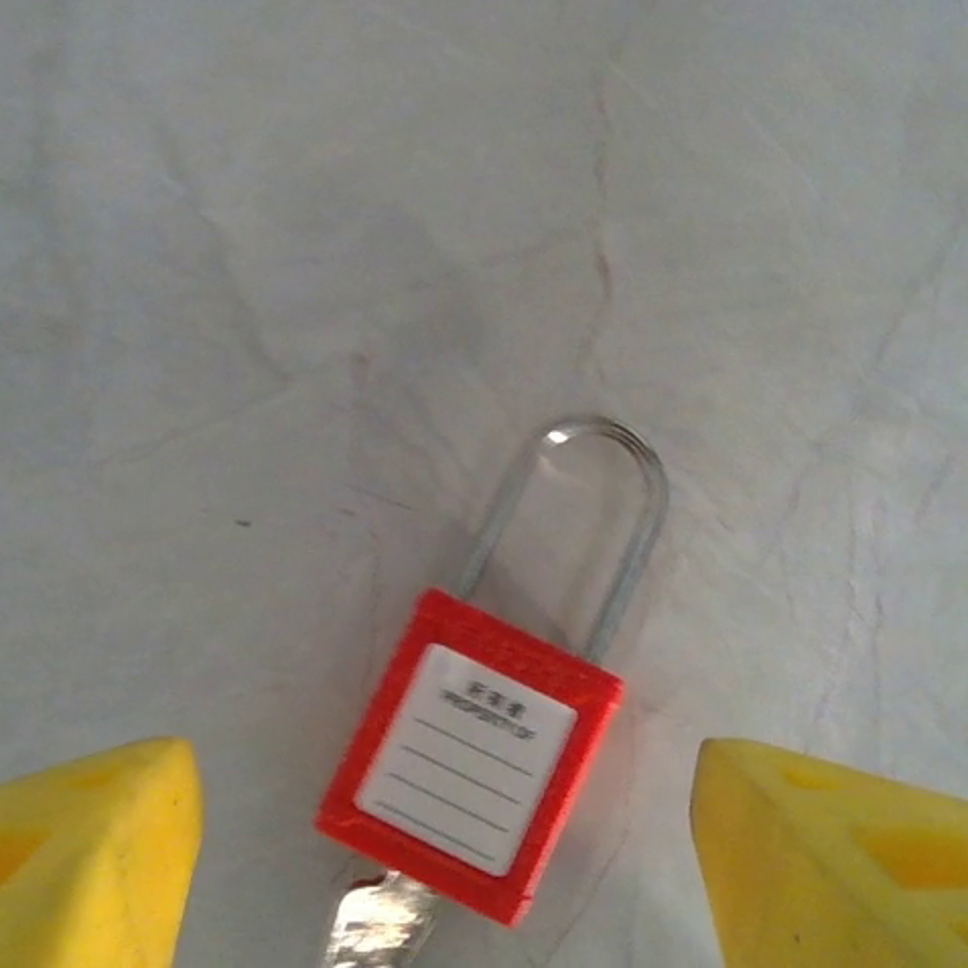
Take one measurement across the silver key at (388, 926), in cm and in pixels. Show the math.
Real size ≈ 1.7 cm
Endpoints: (335, 913), (426, 936)
Apparent size = √((426 − 335)² + (936 − 913)²) = 94 px
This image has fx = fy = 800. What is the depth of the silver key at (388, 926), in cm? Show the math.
Distance from the camera = focal length × real size ÷ apparent size = 800 × 1.7 ÷ 94 = 14.5 cm
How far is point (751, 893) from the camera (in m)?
0.079
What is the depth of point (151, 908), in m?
0.080
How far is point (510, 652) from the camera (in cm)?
13.5
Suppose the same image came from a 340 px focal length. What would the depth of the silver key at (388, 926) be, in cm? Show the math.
Distance from the camera = focal length × real size ÷ apparent size = 340 × 1.7 ÷ 94 = 6.1 cm
